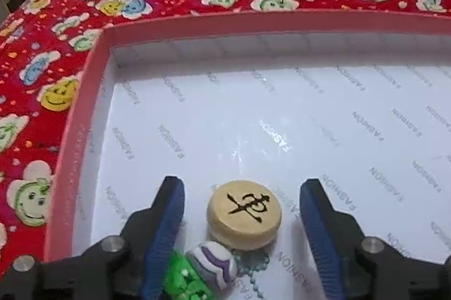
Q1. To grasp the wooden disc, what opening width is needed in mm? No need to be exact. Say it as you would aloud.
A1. twenty-nine millimetres

